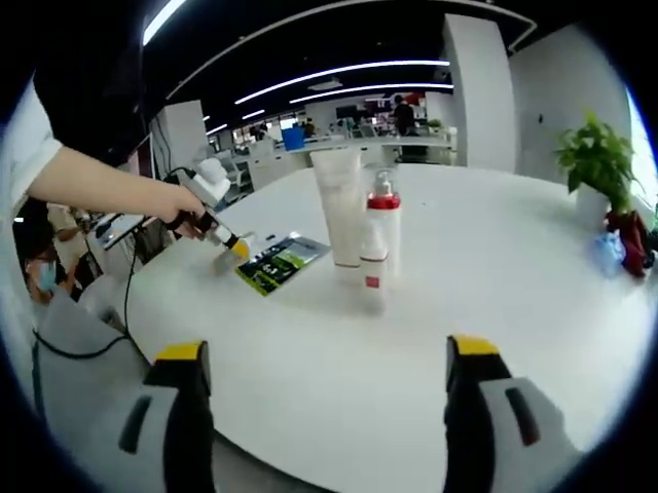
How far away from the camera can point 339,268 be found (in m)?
0.302

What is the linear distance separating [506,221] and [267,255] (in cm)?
55.5

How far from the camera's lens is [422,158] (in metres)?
2.835

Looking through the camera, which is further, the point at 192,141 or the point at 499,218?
the point at 192,141

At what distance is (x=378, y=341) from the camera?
0.717ft

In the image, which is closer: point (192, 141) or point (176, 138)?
point (176, 138)

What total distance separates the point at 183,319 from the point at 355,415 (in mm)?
294

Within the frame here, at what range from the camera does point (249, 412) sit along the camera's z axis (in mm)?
157

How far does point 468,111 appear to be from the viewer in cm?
168.0

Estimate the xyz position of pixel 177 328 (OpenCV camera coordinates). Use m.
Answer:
(-0.240, 0.133, 0.266)

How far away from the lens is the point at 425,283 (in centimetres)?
28.1

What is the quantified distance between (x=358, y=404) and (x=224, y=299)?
0.855 ft

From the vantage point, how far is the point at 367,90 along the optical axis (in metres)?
4.552

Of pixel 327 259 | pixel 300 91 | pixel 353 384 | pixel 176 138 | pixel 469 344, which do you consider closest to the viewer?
pixel 469 344

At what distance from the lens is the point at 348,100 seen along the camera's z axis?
464.8cm

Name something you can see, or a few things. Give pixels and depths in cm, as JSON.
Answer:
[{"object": "red-capped pump bottle", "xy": [378, 241], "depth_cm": 21.0}, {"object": "tall white tube", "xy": [339, 211], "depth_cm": 25.6}]

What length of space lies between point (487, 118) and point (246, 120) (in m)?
5.425

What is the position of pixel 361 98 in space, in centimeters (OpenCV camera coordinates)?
(90.0, -386.3, 464.8)
